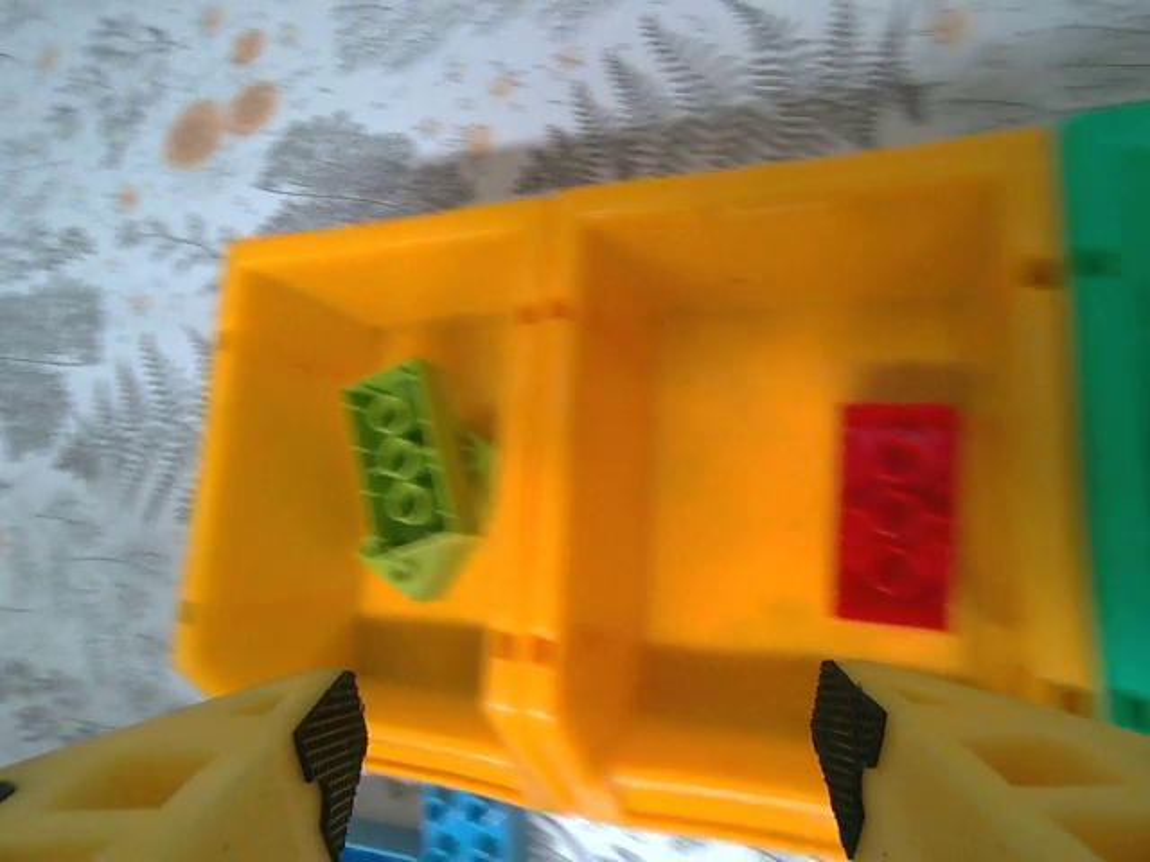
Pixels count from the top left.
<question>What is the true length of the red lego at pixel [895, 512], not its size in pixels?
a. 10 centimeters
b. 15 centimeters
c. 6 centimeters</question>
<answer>c.</answer>
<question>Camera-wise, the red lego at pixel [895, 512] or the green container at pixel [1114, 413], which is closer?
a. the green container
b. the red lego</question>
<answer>a.</answer>
